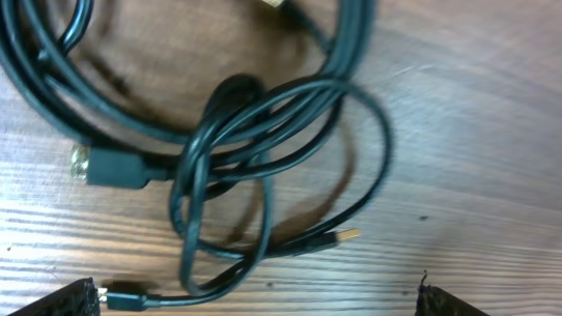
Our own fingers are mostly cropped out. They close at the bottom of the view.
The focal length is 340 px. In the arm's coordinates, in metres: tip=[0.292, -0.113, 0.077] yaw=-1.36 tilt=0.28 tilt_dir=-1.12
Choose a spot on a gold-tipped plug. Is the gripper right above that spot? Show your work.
Gold-tipped plug: at (348, 234)
Where the gripper would land: (217, 187)
Offset right in the image ≈ 0.084 m
Offset up in the image ≈ -0.044 m
Image right, in the arm's axes = (cos(yaw), sin(yaw)) = (cos(-1.36), sin(-1.36)) = (0.209, -0.978)
Image up, in the arm's axes = (-sin(yaw), cos(yaw)) = (0.978, 0.209)
Move = offset right * image right + offset up * image up = 0.084 * (0.209, -0.978) + (-0.044) * (0.978, 0.209) = (-0.025, -0.091) m
New position = tip + move = (0.292, -0.113) + (-0.025, -0.091) = (0.267, -0.204) m
Distance to move = sqrt((-0.025)^2 + (-0.091)^2) = 0.094 m
Lined up (within 0.02 m)? 0.094 >= 0.02, so no
